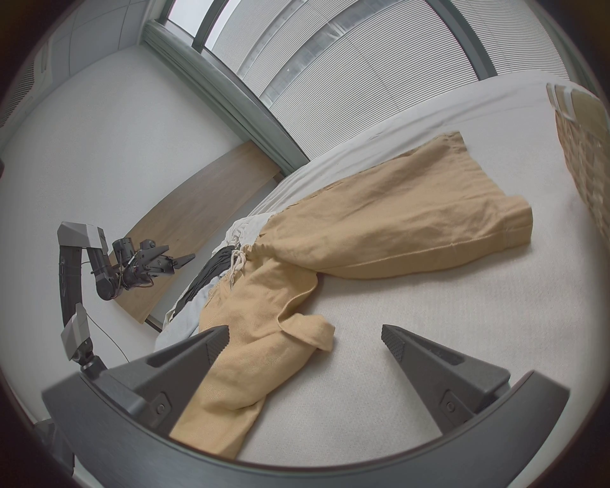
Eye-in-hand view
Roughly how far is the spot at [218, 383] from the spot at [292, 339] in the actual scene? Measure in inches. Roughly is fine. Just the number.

3

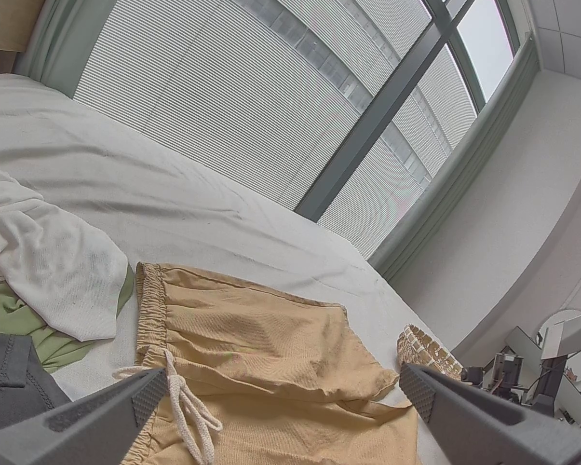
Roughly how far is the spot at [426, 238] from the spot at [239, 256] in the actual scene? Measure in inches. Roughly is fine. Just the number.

72

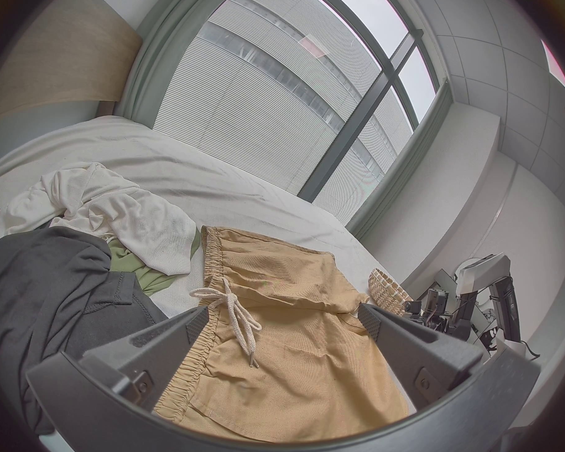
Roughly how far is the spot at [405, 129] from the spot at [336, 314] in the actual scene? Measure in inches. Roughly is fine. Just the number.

88

